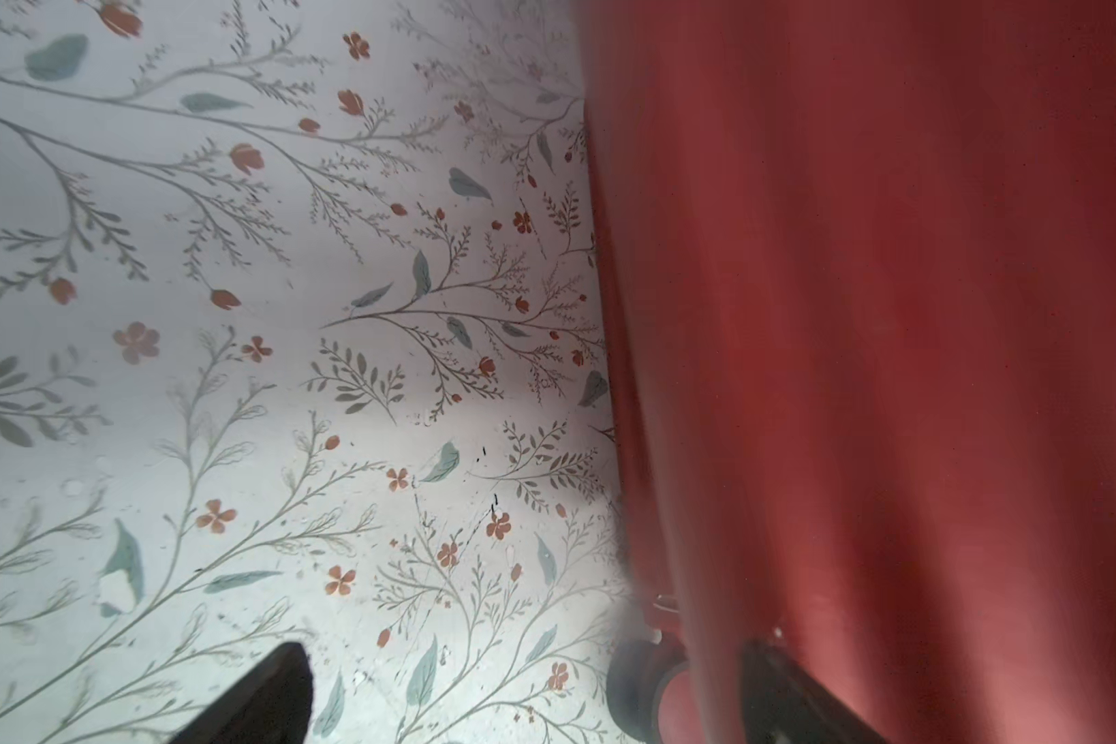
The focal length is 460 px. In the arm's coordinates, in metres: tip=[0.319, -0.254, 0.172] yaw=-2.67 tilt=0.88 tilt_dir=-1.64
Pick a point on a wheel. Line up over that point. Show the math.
Wheel: at (658, 702)
Where the gripper would land: (361, 586)
Error right in the image ≈ 0.181 m
Error up in the image ≈ -0.072 m
Image right, in the arm's axes = (cos(yaw), sin(yaw)) = (cos(-2.67), sin(-2.67)) = (-0.891, -0.454)
Image up, in the arm's axes = (-sin(yaw), cos(yaw)) = (0.454, -0.891)
Move = error right × image right + error up × image up = 0.181 × (-0.891, -0.454) + (-0.072) × (0.454, -0.891) = (-0.194, -0.018) m
New position = tip + move = (0.319, -0.254) + (-0.194, -0.018) = (0.125, -0.272) m
Distance to move = √((-0.194)² + (-0.018)²) = 0.195 m
Lined up before moving (within 0.02 m)? 0.195 ≥ 0.02, so no
